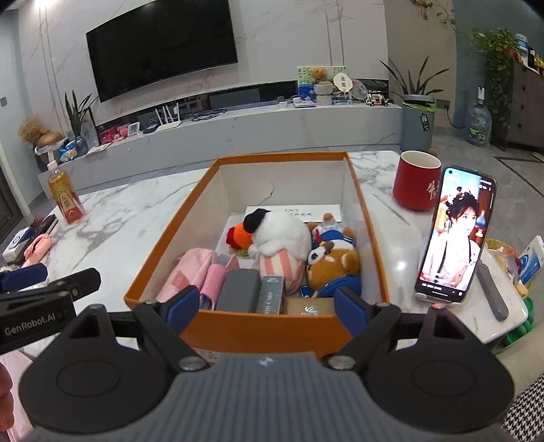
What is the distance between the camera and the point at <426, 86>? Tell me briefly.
Somewhere near 1.44 m.
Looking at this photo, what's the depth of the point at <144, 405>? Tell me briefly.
That's 0.04 m.
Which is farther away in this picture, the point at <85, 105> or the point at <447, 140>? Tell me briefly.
The point at <447, 140>, I'd say.
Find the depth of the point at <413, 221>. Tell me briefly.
Roughly 0.38 m.
